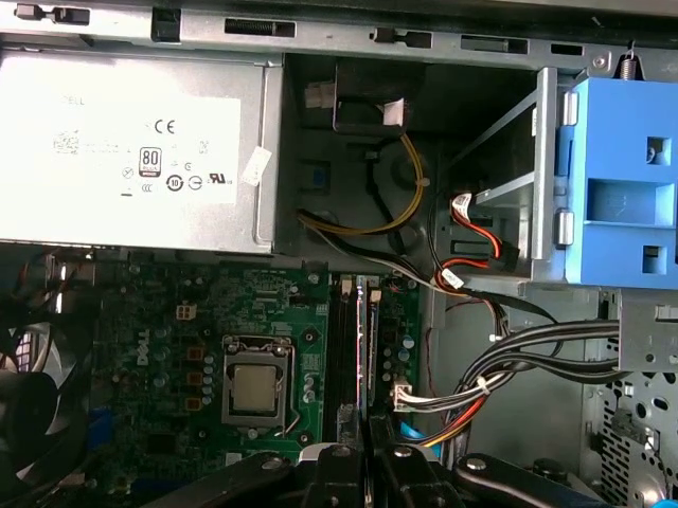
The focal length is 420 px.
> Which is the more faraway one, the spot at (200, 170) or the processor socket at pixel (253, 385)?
The processor socket at pixel (253, 385)
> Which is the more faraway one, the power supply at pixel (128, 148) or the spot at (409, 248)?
The spot at (409, 248)
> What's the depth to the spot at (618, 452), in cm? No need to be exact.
31 centimeters
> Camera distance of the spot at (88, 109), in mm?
167 millimeters
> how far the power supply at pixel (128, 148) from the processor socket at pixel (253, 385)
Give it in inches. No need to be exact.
8 inches
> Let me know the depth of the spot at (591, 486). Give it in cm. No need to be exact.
33 centimeters
